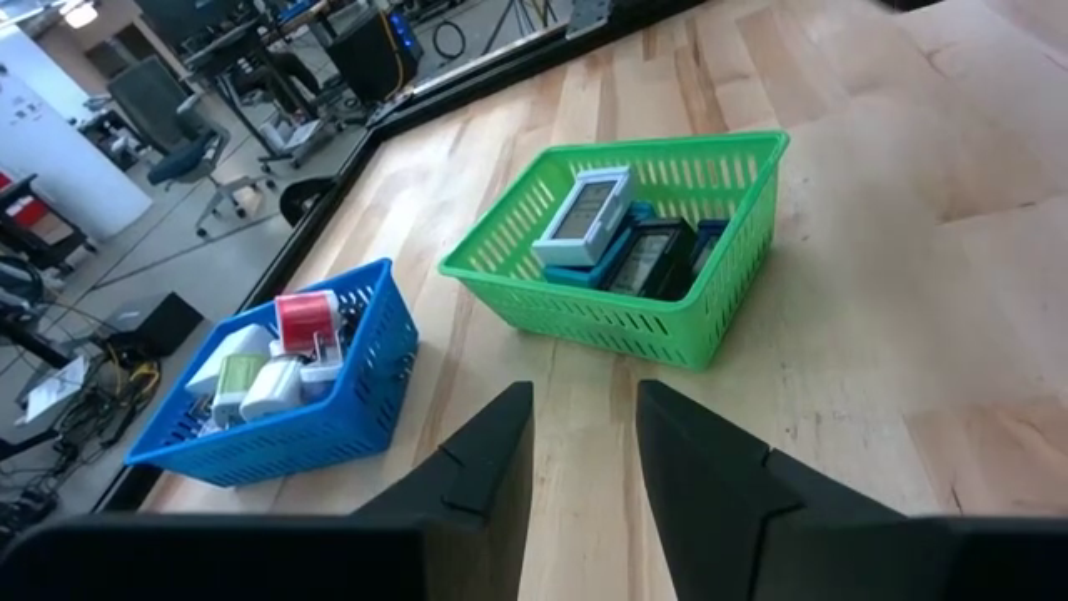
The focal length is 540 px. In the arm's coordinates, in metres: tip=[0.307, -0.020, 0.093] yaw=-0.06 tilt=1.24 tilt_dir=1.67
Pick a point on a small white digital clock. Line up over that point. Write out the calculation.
Small white digital clock: pixel (573, 242)
Spot straight below the gripper: (711, 595)
Offset right in the picture ≈ -0.022 m
Offset up in the picture ≈ 0.152 m
Picture right, in the arm's axes = (cos(yaw), sin(yaw)) = (cos(-0.06), sin(-0.06)) = (0.998, -0.060)
Picture up, in the arm's axes = (-sin(yaw), cos(yaw)) = (0.060, 0.998)
Move = offset right × picture right + offset up × picture up = -0.022 × (0.998, -0.060) + 0.152 × (0.060, 0.998) = (-0.013, 0.153) m
New position = tip + move = (0.307, -0.020) + (-0.013, 0.153) = (0.294, 0.133) m
Length of the move = √((-0.013)² + 0.153²) = 0.154 m
Lined up before the move (within 0.02 m)? 0.154 ≥ 0.02, so no
